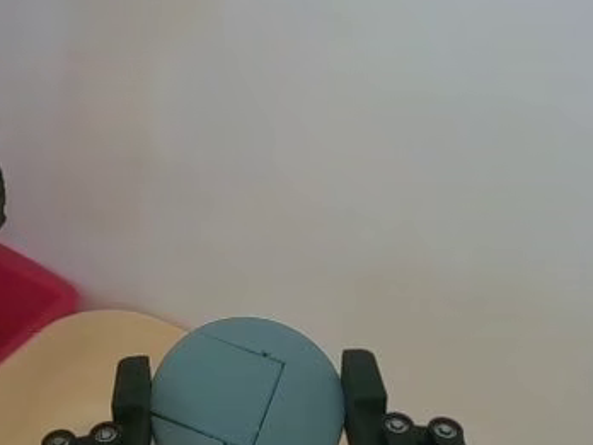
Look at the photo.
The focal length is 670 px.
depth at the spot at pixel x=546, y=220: 292 millimeters
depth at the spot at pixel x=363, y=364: 169 millimeters
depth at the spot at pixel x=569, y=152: 279 millimeters
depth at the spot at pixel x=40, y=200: 375 millimeters
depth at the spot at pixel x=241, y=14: 292 millimeters
